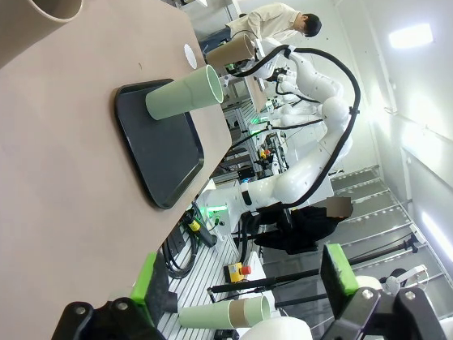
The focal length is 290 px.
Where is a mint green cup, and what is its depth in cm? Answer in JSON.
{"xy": [194, 92], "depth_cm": 58.7}
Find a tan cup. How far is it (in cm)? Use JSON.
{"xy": [23, 23], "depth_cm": 18.2}
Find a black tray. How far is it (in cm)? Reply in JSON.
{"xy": [164, 147], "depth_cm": 65.8}
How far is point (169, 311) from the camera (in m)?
0.68
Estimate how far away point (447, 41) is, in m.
1.89
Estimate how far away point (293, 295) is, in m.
3.42
